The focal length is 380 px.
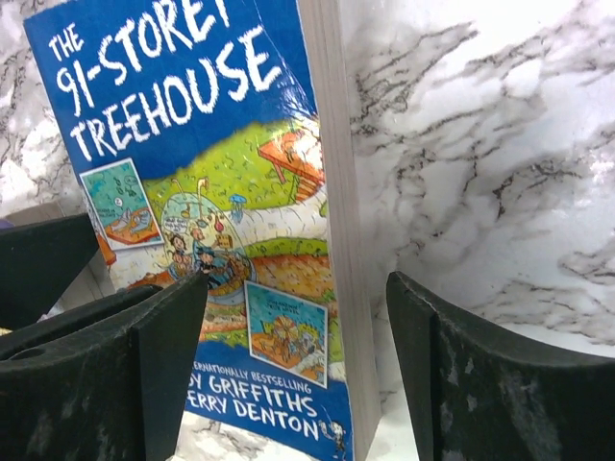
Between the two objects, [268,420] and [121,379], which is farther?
[268,420]

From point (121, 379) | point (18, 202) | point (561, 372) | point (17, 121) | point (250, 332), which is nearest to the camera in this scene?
point (561, 372)

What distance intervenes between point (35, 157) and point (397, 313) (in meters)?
0.226

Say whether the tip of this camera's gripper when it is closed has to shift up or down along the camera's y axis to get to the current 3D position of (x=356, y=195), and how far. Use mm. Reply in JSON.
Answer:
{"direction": "up", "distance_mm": 34}

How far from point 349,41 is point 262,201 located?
6.1 cm

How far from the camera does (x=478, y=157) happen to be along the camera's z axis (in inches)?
4.83

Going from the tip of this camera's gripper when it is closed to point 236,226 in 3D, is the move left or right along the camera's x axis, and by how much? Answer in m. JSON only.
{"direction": "left", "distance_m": 0.021}

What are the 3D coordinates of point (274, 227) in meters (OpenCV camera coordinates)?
(-0.012, -0.002, 0.130)

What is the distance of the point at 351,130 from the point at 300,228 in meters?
0.042

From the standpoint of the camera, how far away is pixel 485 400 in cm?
6.5

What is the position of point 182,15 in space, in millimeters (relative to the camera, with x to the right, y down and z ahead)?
(-40, -68, 117)

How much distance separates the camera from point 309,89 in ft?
0.351

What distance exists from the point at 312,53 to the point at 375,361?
4.99 inches

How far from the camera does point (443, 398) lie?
87mm

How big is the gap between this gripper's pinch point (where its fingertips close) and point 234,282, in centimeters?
2.4

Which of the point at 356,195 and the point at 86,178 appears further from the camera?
the point at 86,178

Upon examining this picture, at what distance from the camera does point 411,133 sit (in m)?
0.129

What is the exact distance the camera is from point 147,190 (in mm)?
153

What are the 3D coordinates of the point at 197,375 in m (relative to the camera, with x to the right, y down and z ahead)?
(-0.056, 0.071, 0.187)

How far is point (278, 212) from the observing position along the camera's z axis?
0.418 ft

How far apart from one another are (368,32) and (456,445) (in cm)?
12.0

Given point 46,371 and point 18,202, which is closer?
point 46,371

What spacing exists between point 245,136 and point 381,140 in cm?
4.8

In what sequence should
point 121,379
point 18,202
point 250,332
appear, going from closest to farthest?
point 121,379 < point 250,332 < point 18,202

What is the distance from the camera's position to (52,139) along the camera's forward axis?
0.685 feet

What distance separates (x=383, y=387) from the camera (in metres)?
0.174

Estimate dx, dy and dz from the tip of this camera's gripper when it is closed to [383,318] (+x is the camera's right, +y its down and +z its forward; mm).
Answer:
(37, 17, 11)
